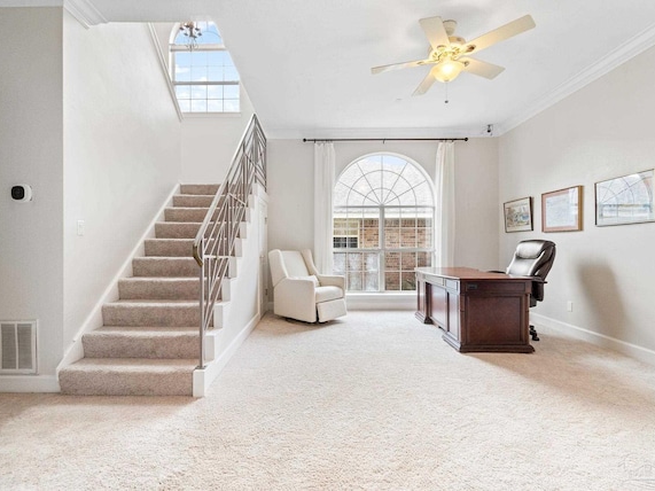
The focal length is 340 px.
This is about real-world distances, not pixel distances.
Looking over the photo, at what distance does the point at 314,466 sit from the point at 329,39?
3258 millimetres

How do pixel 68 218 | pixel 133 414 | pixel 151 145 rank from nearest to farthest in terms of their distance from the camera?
pixel 133 414 → pixel 68 218 → pixel 151 145

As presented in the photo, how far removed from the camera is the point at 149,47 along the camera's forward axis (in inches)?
153

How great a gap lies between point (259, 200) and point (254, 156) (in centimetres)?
61

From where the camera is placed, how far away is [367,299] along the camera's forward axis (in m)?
5.50

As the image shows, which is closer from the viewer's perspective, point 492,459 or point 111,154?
point 492,459

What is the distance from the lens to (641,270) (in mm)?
3175

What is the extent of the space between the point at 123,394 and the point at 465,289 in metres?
3.02

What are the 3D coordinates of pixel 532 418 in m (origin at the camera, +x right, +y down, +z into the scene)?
(1.23, 1.04, 2.08)

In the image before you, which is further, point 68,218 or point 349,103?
point 349,103

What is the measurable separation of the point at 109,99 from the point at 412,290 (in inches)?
191

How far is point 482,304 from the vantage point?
335 centimetres

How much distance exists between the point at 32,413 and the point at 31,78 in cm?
234

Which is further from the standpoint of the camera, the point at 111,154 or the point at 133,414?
the point at 111,154

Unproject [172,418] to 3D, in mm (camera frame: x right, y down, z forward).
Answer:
(-941, 1046, 2005)

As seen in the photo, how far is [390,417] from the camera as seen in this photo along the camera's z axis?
2064 mm

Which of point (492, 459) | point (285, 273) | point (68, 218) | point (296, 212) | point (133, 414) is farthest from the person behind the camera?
point (296, 212)

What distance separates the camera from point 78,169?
8.51ft

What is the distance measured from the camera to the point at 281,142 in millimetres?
5520

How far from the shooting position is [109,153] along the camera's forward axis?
3036 mm

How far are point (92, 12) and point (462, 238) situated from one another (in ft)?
17.6

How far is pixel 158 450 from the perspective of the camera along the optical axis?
1.69 metres

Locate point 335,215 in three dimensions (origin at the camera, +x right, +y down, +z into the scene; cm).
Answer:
(13, -52, 575)
